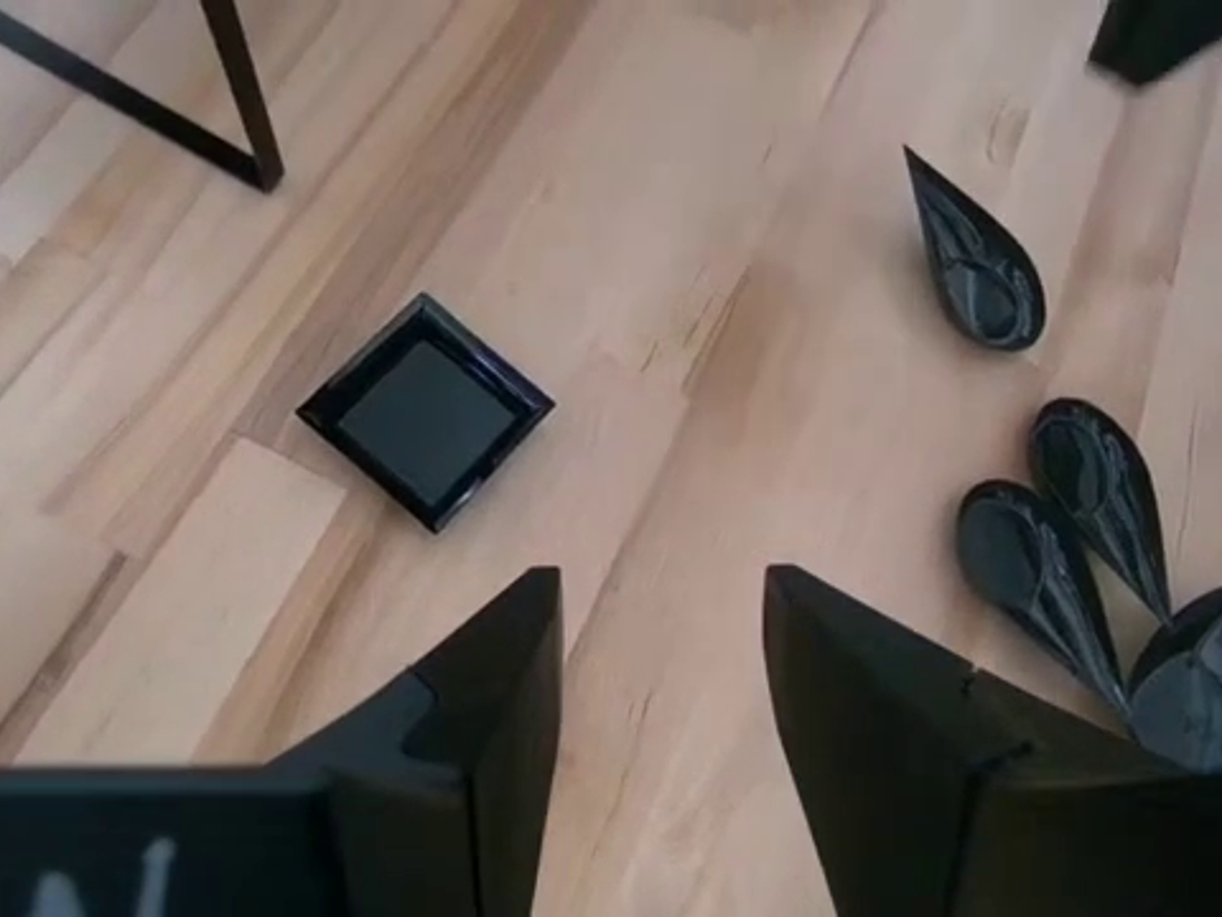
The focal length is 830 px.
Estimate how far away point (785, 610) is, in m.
0.094
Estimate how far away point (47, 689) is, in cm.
24.8
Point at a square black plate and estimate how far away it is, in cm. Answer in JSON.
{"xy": [426, 408], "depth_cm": 28.9}
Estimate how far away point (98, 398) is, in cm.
27.4
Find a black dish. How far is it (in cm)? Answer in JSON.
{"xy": [986, 281], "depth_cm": 34.5}
